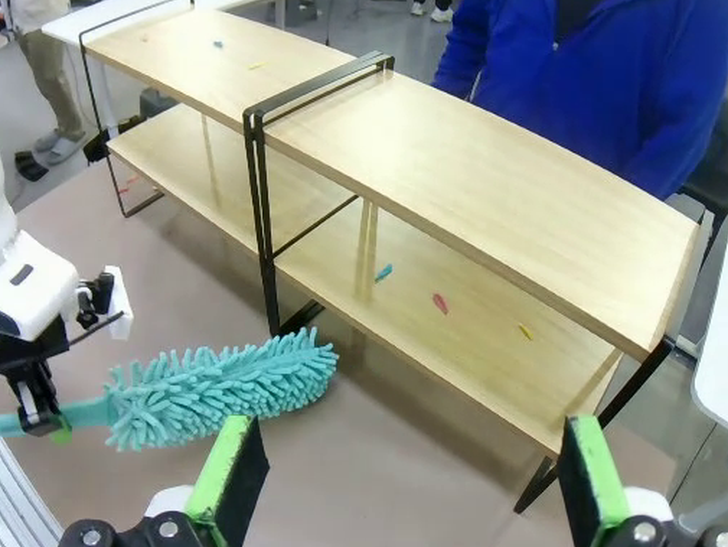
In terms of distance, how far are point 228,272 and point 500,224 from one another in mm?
520

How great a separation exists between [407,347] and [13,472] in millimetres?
694

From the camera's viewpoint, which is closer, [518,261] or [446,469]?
[518,261]

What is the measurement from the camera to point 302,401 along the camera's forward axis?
0.587m

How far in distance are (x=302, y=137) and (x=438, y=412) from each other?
395mm

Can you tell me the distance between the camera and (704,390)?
69.8cm

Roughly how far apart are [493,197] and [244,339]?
1.438ft

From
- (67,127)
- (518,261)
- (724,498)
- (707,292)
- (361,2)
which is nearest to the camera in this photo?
(518,261)

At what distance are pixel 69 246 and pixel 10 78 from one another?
11.239 feet

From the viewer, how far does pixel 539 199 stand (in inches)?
17.36

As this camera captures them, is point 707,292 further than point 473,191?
Yes

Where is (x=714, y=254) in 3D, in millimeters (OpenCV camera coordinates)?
(1512, -97, 1904)

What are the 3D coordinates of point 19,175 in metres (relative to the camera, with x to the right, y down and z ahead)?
(-1.753, -0.512, 2.218)

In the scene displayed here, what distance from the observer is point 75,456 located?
58.5 cm

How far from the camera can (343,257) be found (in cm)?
62.7

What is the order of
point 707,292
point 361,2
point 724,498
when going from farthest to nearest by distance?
point 361,2 > point 707,292 > point 724,498

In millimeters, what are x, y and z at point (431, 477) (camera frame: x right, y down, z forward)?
(81, 249, 603)

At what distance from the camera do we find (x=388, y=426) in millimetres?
650

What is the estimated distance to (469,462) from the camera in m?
0.618

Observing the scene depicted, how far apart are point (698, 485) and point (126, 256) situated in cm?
170.2

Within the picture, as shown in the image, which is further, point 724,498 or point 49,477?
point 724,498

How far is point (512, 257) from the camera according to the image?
388 mm

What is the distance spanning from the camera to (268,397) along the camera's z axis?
0.550m
